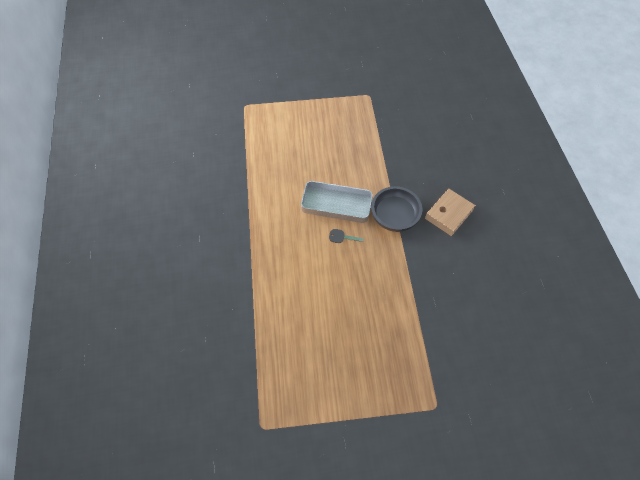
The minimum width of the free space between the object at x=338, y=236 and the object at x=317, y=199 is 2.1 centimeters.
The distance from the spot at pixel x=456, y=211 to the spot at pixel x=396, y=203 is 9.9 centimeters.
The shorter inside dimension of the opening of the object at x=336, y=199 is 5.3 centimeters.
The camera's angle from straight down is 29 deg.
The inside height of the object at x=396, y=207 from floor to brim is 1.6 centimeters.
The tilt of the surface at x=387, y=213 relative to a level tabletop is 0 deg.
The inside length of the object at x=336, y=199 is 11.1 centimeters.
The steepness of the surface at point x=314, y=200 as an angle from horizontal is 0 deg.
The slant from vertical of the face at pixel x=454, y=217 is 90 deg.
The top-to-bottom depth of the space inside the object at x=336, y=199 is 1.4 centimeters.
